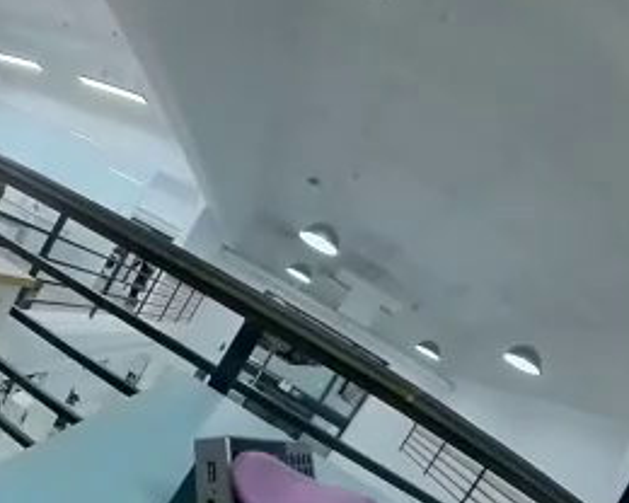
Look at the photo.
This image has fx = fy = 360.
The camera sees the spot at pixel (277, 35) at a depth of 314.1 cm.
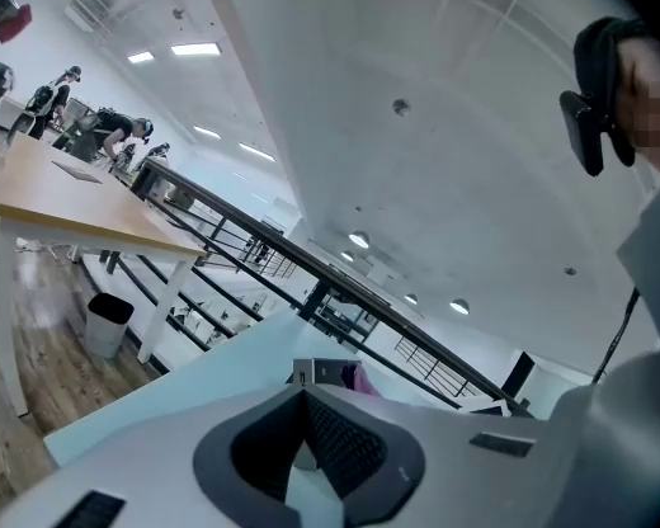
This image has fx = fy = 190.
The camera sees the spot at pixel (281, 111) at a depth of 190.8 cm.
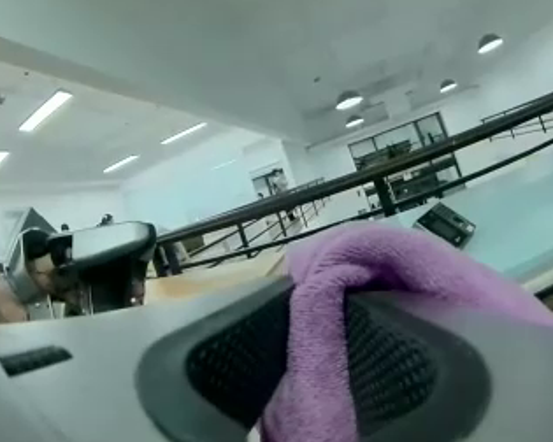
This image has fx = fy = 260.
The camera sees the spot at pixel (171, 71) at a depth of 222.2 cm.
